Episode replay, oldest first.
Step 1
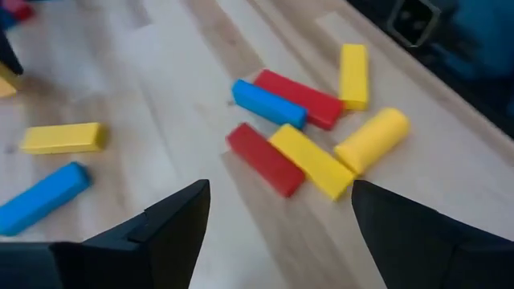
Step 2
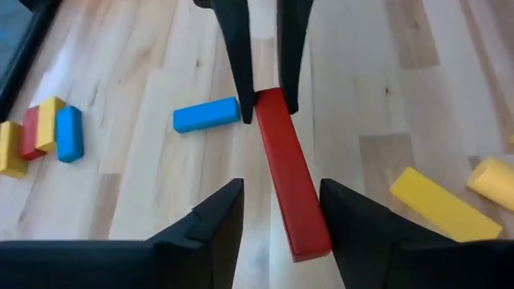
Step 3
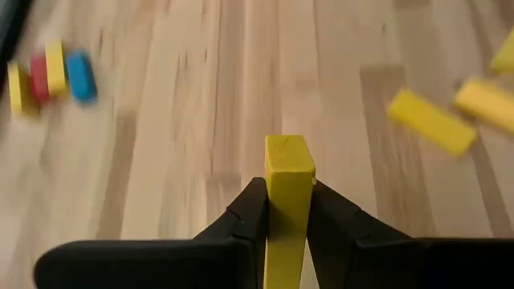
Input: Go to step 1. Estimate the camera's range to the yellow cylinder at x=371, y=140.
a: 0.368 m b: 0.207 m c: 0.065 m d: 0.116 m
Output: b
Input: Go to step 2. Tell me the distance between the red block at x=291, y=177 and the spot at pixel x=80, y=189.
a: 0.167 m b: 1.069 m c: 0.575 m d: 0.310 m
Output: d
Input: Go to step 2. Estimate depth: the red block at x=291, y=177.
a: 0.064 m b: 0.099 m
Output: b
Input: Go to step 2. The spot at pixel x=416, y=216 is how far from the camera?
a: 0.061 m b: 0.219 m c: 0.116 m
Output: b
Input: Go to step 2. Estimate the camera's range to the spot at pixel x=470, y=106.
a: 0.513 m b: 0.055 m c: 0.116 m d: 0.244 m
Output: d
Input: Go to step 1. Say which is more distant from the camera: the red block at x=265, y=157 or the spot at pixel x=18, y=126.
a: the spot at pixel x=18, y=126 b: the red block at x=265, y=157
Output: a
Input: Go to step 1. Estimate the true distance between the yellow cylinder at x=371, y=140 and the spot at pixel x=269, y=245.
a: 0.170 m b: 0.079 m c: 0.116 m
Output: c
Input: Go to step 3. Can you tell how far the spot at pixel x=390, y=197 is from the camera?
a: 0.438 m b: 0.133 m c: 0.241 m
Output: c
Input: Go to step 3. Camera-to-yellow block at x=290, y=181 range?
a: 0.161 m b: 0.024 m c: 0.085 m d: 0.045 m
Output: c
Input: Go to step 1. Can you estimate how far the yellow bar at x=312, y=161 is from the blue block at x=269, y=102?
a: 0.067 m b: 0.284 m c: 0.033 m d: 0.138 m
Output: a
